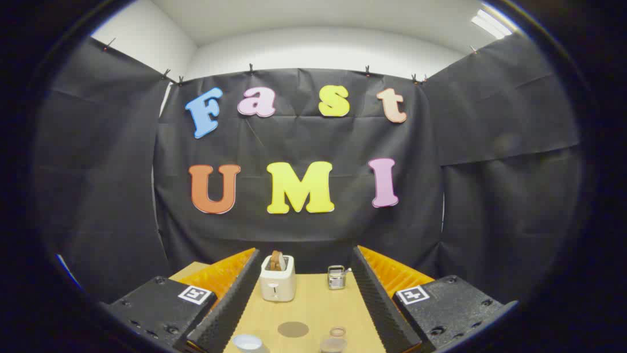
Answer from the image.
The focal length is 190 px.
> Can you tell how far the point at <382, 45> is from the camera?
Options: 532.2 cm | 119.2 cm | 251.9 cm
119.2 cm
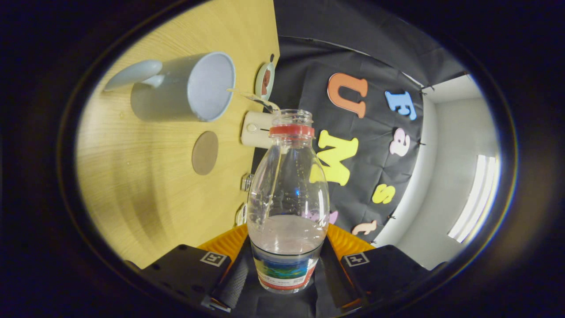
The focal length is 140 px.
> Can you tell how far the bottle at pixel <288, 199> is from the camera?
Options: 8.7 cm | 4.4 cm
8.7 cm
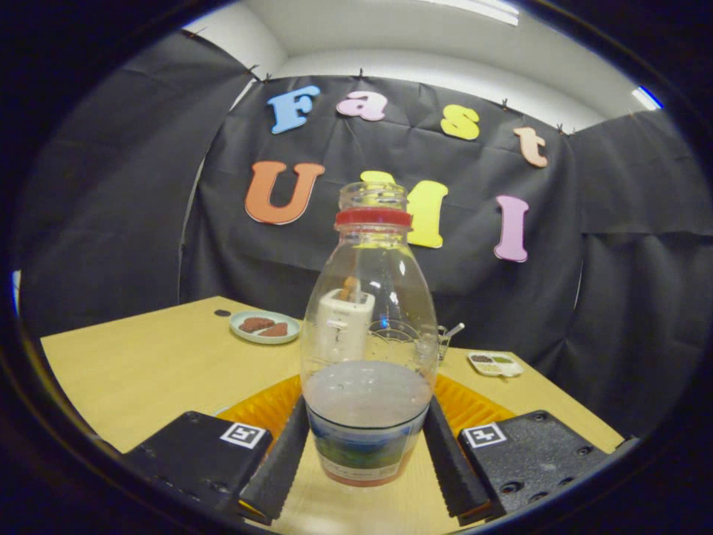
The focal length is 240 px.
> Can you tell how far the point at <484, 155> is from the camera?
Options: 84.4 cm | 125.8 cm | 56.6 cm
84.4 cm
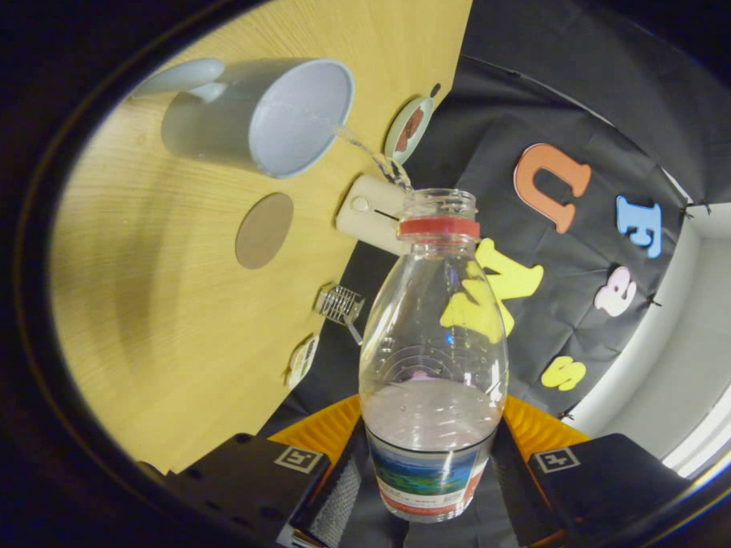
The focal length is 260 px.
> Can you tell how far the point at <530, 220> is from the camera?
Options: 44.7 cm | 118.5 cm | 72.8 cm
72.8 cm
